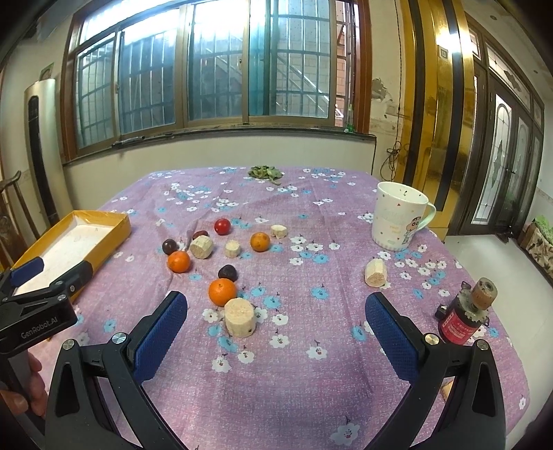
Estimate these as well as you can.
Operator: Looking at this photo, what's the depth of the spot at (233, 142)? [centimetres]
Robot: Approximately 130.5 cm.
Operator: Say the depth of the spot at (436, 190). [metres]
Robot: Approximately 1.105 m.
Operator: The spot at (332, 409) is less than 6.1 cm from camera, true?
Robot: No.
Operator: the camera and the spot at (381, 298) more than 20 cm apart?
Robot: No.
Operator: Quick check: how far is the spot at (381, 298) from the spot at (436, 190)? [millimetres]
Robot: Approximately 1478 mm.
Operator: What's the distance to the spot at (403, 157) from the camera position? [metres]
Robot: Approximately 1.286 m.
